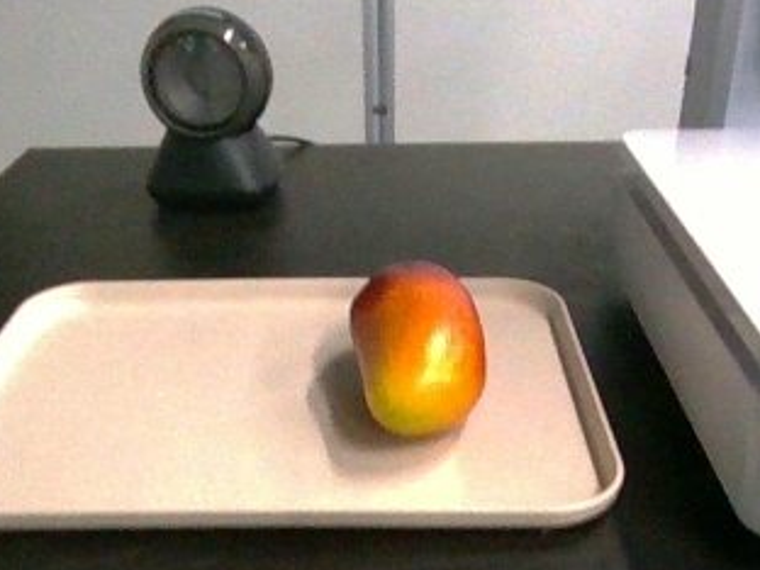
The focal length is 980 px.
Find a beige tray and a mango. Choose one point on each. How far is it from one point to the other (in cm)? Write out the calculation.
Beige tray: pixel (154, 432), depth ≈ 45.3 cm
Mango: pixel (420, 349), depth ≈ 42.1 cm
Difference in the image plane ≈ 12.7 cm
Depth difference = 45.3 − 42.1 = 3.2 cm
Straight-line distance = √(difference in the image plane² + depth difference²) = √(12.7² + 3.2²) = 13.1 cm
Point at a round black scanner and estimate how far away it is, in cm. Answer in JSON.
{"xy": [205, 103], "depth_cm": 69.7}
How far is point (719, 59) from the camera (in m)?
0.633
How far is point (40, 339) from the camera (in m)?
0.533
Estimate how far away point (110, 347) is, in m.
0.527
